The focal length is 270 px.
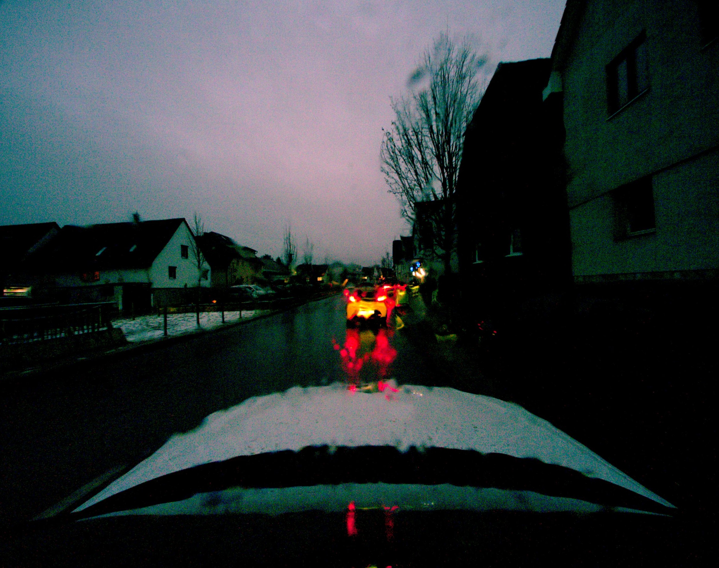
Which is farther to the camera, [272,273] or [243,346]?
[272,273]

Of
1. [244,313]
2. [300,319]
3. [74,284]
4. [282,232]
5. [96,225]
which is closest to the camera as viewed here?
[300,319]

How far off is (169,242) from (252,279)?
2266 centimetres

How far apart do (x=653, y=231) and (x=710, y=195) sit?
1029 millimetres

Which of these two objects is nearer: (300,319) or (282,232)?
(300,319)

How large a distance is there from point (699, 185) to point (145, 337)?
13.5m

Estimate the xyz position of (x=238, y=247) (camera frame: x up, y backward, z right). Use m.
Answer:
(6.50, -50.93, -23.83)

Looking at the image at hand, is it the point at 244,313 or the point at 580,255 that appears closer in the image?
the point at 580,255

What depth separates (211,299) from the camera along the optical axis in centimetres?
1770

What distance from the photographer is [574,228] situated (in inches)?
299

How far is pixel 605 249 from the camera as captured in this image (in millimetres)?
6580

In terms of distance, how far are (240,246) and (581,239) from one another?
52.8 m

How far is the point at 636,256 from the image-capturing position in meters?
5.78

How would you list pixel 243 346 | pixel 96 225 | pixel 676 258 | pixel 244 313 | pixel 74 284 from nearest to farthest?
1. pixel 676 258
2. pixel 243 346
3. pixel 244 313
4. pixel 74 284
5. pixel 96 225

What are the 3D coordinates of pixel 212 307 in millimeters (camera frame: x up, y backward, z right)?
(-1454, -16002, -9073)

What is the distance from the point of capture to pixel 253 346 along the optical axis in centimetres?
689

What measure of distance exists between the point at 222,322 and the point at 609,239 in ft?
42.7

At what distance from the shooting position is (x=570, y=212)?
772 cm

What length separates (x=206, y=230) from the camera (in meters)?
17.8

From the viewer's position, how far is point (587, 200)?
7.10 m

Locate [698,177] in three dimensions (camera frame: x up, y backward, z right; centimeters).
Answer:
(177, -459, 570)

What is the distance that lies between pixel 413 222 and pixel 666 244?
5.64m

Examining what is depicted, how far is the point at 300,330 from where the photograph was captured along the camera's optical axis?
8999mm
